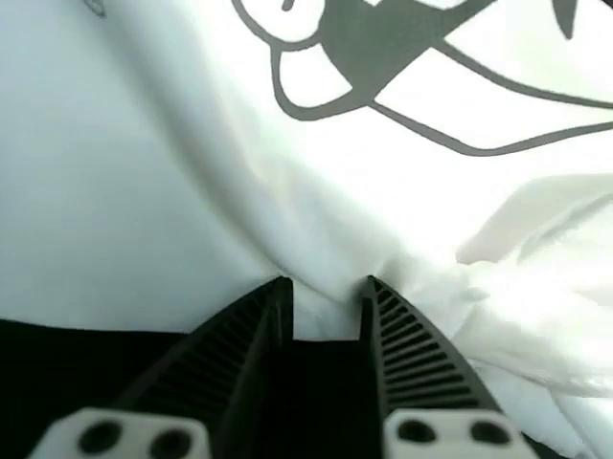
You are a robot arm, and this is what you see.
depth of the white shirt located at [144, 173]:
5.1 inches
the spot at [29, 251] distance from viewpoint:
5.5 inches
the spot at [595, 273] depth value:
5.3 inches
